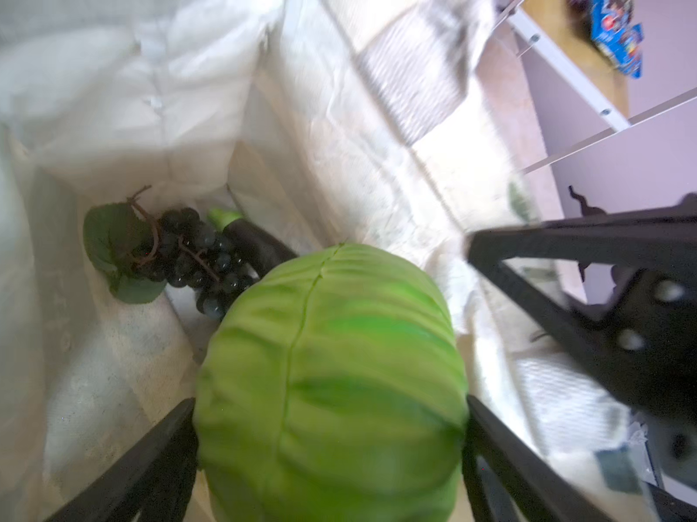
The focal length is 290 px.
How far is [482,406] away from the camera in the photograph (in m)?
0.088

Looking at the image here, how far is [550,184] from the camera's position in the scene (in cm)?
57.8

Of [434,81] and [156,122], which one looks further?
[156,122]

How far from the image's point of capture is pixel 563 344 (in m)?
0.132

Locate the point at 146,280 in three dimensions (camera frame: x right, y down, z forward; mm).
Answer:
(-143, 12, 195)

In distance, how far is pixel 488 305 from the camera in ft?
0.478

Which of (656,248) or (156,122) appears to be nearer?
(656,248)

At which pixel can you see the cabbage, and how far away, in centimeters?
[328, 344], 7.1 centimeters

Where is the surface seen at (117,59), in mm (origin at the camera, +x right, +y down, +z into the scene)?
(-79, -65, 91)

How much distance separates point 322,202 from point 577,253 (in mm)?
110

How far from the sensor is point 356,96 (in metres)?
0.120

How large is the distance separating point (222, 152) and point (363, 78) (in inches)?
5.44

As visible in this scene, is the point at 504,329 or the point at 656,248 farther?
the point at 504,329

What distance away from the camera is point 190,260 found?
204 millimetres

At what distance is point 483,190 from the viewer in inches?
5.09

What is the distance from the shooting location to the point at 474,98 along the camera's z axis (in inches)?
4.46

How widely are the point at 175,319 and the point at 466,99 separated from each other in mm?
246

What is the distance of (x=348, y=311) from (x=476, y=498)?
61 mm
